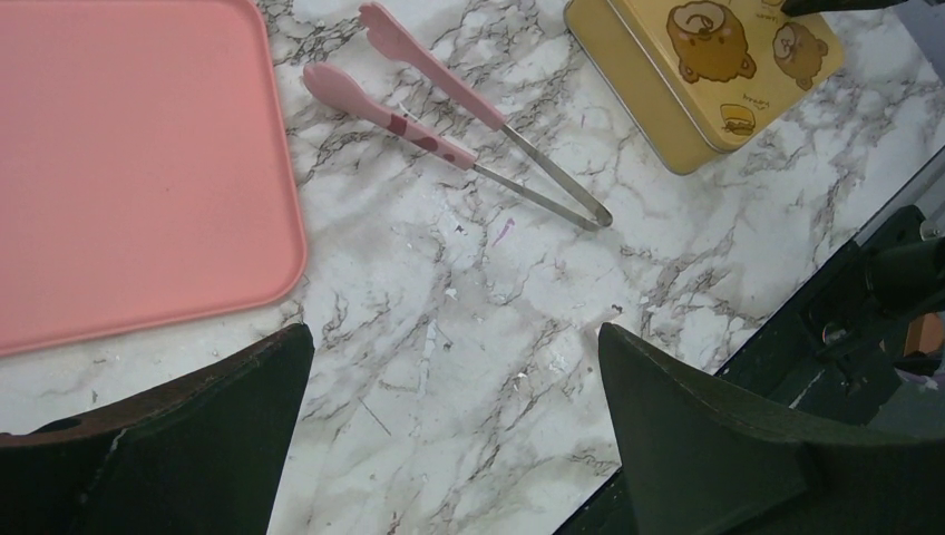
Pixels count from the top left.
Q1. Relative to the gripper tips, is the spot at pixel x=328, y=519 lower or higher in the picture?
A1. The spot at pixel x=328, y=519 is lower in the picture.

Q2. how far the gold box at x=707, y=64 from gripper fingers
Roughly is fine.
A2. approx 0.34 metres

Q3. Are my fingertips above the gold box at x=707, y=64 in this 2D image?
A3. No.

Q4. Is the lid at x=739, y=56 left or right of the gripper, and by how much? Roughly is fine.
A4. Close to 0.22 metres right.

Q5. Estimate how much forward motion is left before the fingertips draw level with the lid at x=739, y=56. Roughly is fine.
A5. 0.29 metres.

